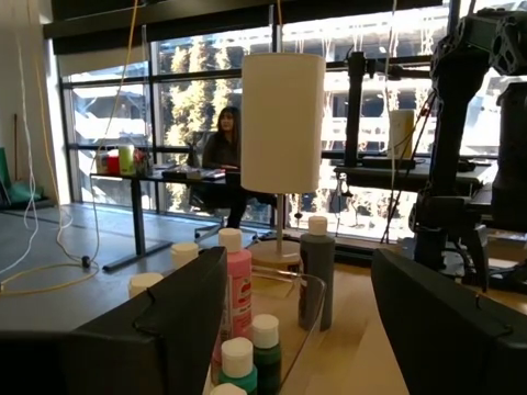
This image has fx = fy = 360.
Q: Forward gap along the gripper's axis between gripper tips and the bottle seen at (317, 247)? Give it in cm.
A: 33.7
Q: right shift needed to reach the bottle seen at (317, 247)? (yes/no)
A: yes
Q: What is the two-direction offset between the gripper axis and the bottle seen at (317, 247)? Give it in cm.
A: 5.9 right / 16.9 down
